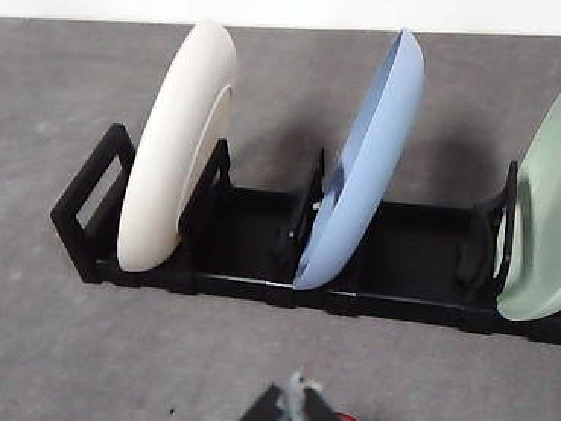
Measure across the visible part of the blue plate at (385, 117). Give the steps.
True size ≈ 17.3 cm
Edge pixels: (314, 287), (417, 42)
Size in the image = √((417 − 314)² + (287 − 42)²) = 266 px
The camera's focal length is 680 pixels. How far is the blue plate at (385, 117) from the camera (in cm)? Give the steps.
Depth = focal length × true size / size in the image = 680 × 17.3 / 266 = 44.2 cm
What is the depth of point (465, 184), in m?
0.612
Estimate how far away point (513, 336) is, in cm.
50.0
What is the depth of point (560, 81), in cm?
69.3
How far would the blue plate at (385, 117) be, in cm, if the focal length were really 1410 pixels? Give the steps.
Depth = focal length × true size / size in the image = 1410 × 17.3 / 266 = 91.7 cm
